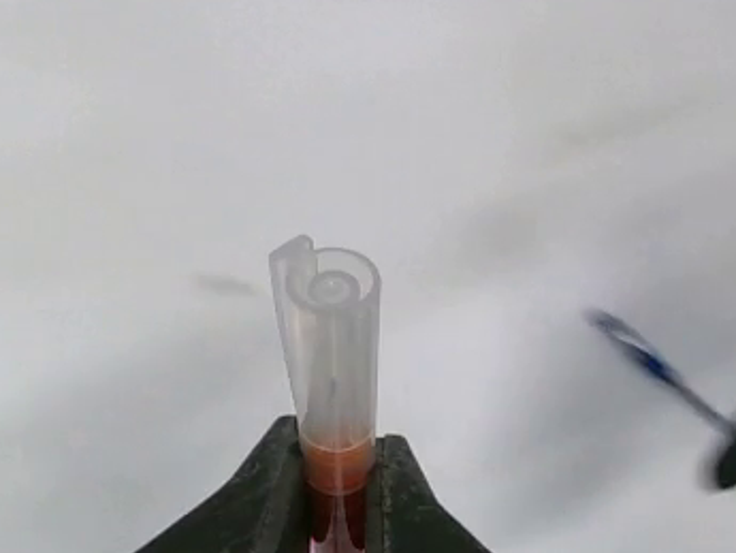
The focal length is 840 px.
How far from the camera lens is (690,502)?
0.523m

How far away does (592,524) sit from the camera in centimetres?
47.8

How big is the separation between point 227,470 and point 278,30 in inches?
9.29

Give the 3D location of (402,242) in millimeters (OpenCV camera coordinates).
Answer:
(19, -18, 465)

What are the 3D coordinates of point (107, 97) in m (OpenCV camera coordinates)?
(-0.123, -0.084, 0.404)

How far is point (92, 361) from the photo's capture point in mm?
366

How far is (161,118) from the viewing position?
0.414 m

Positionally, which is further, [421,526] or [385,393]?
[385,393]

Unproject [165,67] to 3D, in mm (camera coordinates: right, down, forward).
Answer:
(-100, -102, 423)

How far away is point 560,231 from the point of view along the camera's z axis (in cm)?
52.7

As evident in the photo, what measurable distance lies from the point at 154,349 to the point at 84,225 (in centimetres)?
6.4

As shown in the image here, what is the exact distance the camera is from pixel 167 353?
38.3 cm

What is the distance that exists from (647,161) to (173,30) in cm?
33.3

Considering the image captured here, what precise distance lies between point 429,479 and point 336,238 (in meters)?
0.136

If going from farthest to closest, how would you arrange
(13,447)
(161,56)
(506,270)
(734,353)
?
(734,353), (506,270), (161,56), (13,447)

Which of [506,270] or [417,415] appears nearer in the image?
[417,415]

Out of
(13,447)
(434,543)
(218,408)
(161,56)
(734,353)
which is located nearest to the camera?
(434,543)

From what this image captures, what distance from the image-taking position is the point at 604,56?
595 millimetres

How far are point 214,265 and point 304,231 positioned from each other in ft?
0.177

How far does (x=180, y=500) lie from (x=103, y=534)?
0.036m

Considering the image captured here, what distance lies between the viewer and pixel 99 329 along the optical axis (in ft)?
1.216

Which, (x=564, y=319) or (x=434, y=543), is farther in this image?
(x=564, y=319)

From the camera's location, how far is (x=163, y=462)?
36.8 centimetres
